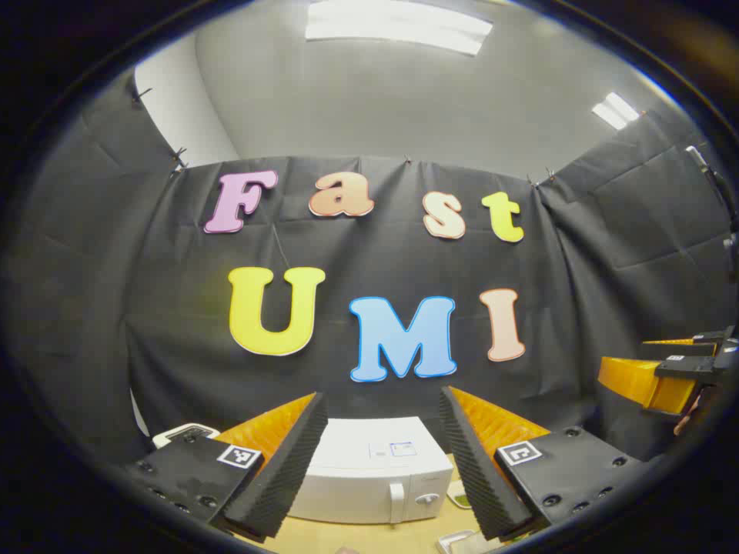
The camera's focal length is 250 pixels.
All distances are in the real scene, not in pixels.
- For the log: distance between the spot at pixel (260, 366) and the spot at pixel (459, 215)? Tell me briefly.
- Close to 101.2 cm.
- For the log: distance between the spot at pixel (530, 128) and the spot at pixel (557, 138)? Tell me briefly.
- Close to 36.3 cm.
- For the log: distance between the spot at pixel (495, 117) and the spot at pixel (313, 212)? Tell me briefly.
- Close to 199.7 cm.
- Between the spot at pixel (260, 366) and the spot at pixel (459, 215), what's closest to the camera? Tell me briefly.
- The spot at pixel (260, 366) is closest.
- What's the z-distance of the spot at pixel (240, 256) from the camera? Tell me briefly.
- About 81.2 cm from the camera.
